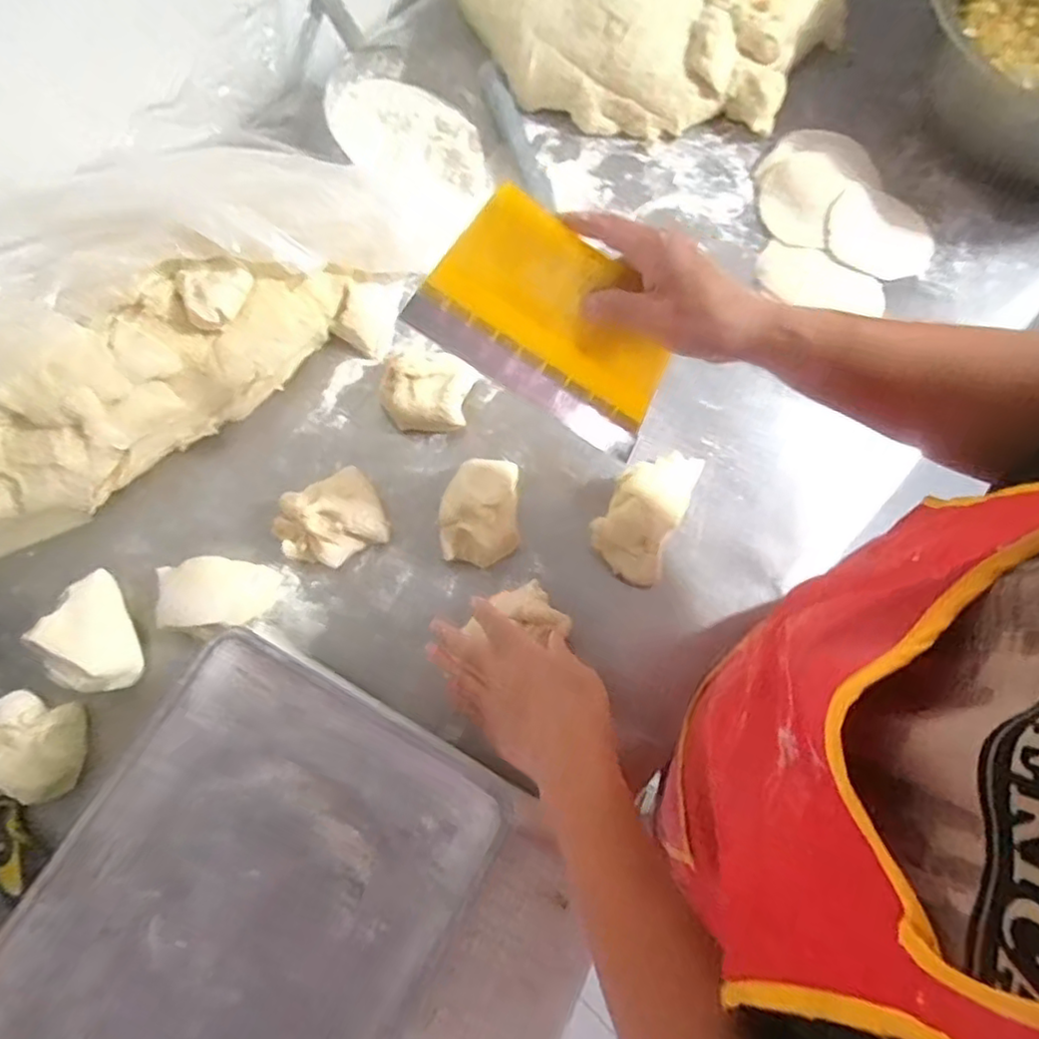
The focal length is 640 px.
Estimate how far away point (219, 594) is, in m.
0.54
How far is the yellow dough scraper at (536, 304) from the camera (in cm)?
45.4
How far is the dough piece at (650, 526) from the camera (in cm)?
57.0
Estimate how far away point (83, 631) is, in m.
0.52
